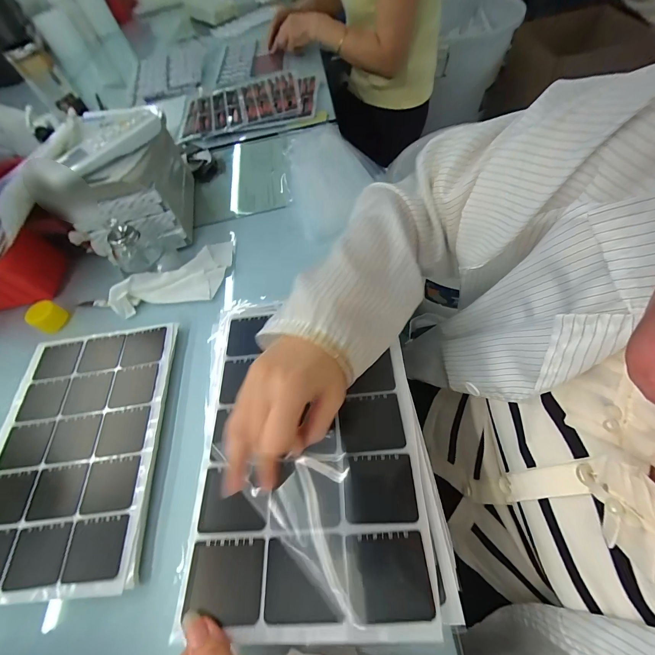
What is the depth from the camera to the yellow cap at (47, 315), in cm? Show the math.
Opposite edges: (30, 306), (63, 327)
Real size across the line of sight ≈ 5.9 cm
Size in pixels = sqrt((63 - 30)^2 + (327 - 306)^2) = 39 px
Focal length ≈ 300 px
Distance from the camera = focal length * real size / size in pixels = 300 * 5.9 / 39 = 45.4 cm
